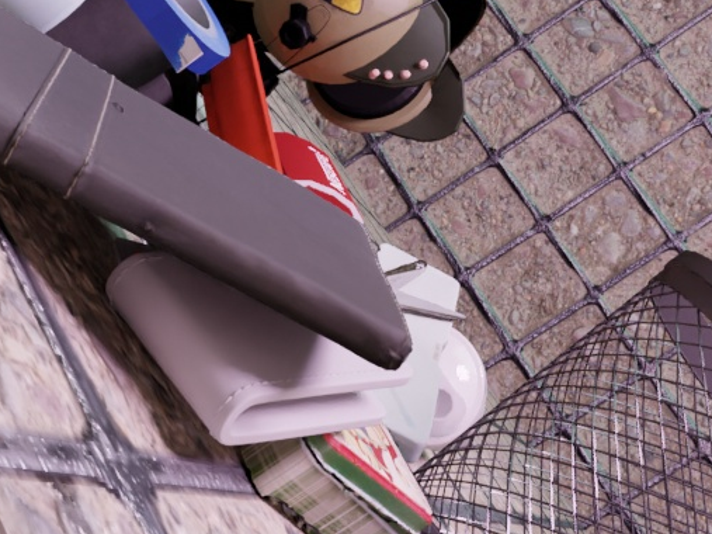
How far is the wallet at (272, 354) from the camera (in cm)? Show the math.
Endpoints: (107, 289), (380, 422)
Physical size: about 13.1 cm
Size in pixels = sqrt((380 - 107)^2 + (422 - 289)^2) = 304 px
Focal length: about 1290 px
Depth = focal length * physical size / size in pixels = 1290 * 13.1 / 304 = 55.6 cm
